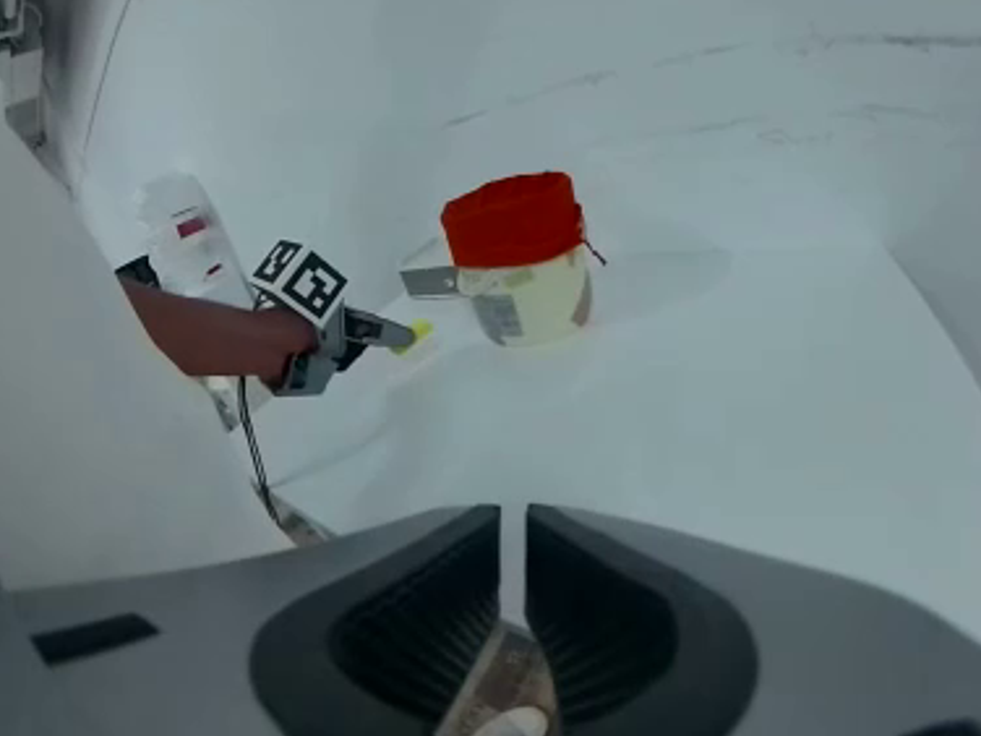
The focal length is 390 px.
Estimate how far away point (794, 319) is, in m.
0.41
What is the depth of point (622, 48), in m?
0.52
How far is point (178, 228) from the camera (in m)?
1.18
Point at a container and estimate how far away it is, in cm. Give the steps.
Pixel: (515, 233)
Endpoints: (458, 276), (584, 245)
Size in pixels = √((584 - 458)² + (276 - 245)²) = 130 px
True size ≈ 16.7 cm
Distance from the camera = focal length × true size / size in pixels = 390 × 16.7 / 130 = 50.1 cm
